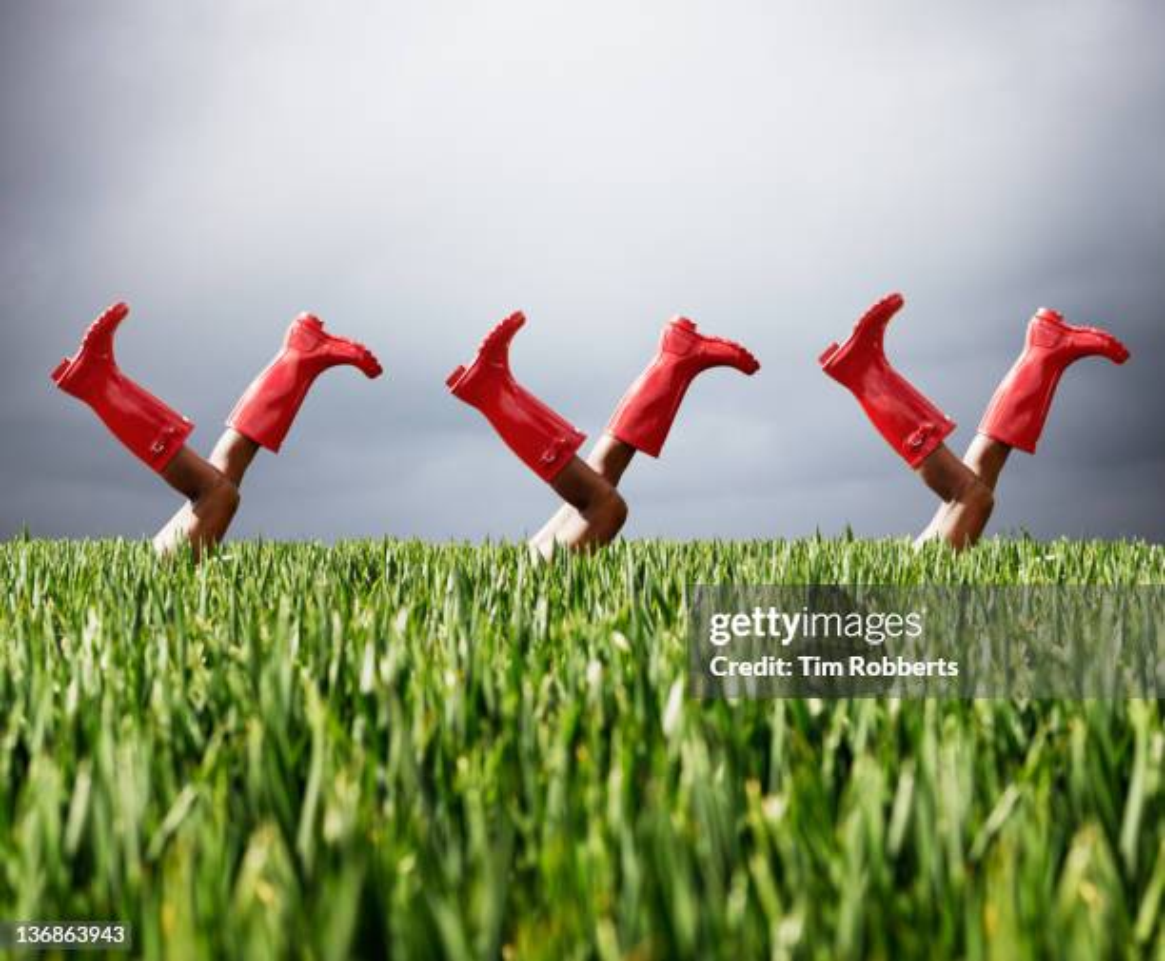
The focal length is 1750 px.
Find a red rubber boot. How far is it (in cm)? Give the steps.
Location: (886, 387)
Edges: (853, 328), (926, 457)
Size in pixels = sqrt((926 - 853)^2 + (457 - 328)^2) = 148 px
True size ≈ 35.0 cm
Depth = focal length * true size / size in pixels = 1750 * 35.0 / 148 = 413.9 cm
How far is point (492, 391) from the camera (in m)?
3.969
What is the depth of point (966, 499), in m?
4.209
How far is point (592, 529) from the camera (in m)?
4.009
